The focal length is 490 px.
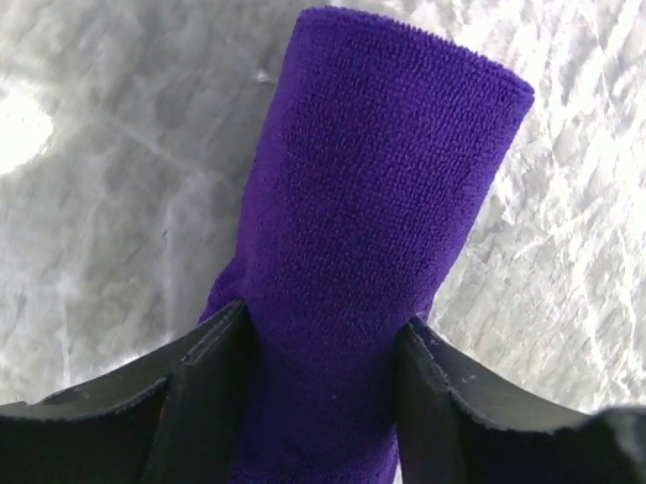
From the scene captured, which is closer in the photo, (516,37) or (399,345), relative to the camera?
(399,345)

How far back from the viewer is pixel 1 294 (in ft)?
0.428

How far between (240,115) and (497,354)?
0.501 feet

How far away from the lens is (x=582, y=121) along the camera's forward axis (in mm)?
198

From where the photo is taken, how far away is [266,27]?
14.0cm

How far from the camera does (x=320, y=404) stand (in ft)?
0.396

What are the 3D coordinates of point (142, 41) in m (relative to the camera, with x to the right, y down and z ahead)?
(-0.047, -0.053, 0.129)

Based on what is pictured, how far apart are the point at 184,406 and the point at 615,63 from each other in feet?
0.689

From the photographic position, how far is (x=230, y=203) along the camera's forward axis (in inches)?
5.86

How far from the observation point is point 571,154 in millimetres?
200

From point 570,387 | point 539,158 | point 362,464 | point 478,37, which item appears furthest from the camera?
point 570,387

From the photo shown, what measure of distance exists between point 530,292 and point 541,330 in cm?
2.4

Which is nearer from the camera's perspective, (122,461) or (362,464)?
(122,461)

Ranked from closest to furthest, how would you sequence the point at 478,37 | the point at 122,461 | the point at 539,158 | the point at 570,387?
the point at 122,461 < the point at 478,37 < the point at 539,158 < the point at 570,387

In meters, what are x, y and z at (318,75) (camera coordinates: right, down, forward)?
(-0.001, -0.035, 0.103)

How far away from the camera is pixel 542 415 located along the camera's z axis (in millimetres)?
67

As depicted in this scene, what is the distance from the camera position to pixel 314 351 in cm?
11.7

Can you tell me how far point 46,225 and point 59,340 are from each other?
34 millimetres

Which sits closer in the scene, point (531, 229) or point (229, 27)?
point (229, 27)

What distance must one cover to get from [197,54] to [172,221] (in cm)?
4.7

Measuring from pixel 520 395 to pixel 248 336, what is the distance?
0.073 metres

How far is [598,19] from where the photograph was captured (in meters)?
0.188

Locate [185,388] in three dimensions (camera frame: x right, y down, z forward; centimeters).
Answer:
(-2.6, 2.7, 9.0)
